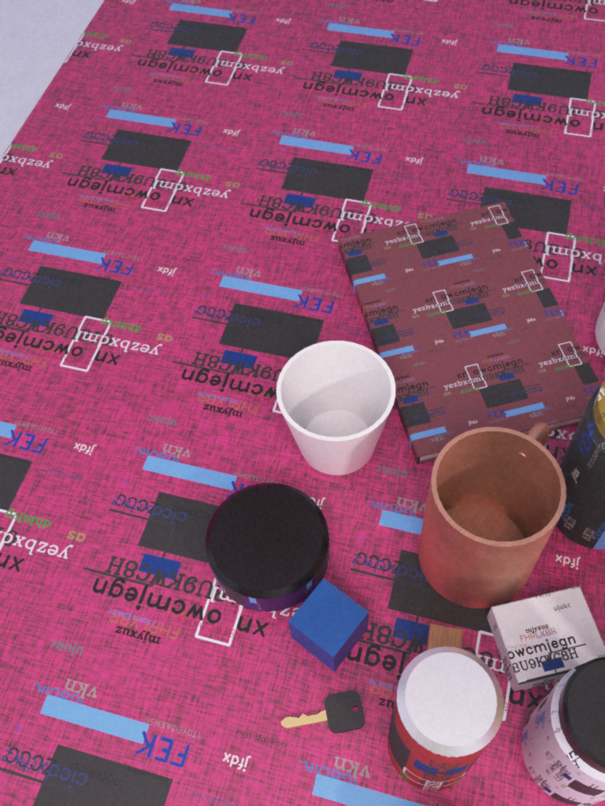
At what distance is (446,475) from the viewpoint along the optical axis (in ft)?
1.80

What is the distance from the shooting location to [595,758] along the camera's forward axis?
0.41 metres

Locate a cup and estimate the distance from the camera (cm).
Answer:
[336,404], 65.3 cm

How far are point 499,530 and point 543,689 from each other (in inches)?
4.34

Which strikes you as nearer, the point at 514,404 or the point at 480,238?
the point at 514,404

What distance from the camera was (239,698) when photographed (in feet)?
1.80

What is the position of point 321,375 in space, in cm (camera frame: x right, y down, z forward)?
(1.4, -2.0, 62.6)

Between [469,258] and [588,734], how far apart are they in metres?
0.42

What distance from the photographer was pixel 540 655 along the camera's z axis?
20.96 inches

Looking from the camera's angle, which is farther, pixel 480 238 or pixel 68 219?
pixel 68 219

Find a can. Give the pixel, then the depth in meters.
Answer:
(443, 717), 0.411 meters

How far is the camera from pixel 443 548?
0.52 meters

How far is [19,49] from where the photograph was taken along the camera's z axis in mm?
1935

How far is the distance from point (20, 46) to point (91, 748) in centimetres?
182.5

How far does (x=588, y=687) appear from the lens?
1.417 ft

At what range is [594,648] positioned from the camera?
1.748 ft

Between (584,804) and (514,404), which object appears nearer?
(584,804)

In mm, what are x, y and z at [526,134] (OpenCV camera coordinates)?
(218, -262, 817)

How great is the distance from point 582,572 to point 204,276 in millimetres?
396
